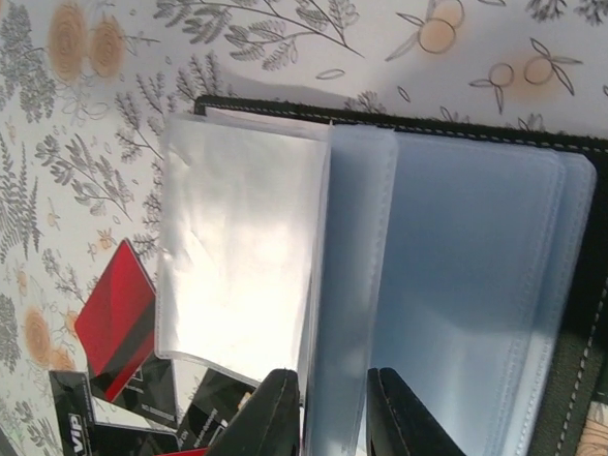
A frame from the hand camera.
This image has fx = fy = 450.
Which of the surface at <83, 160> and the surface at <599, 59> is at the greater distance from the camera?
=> The surface at <83, 160>.
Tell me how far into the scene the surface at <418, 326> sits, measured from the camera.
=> 12.3 centimeters.
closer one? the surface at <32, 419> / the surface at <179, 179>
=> The surface at <179, 179>.
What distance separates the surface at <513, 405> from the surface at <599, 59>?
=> 8.9 centimeters.
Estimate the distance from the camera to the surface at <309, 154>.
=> 13.4 centimeters.
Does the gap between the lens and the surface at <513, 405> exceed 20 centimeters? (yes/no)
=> No.
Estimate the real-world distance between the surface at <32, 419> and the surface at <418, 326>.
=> 33.3 centimeters.
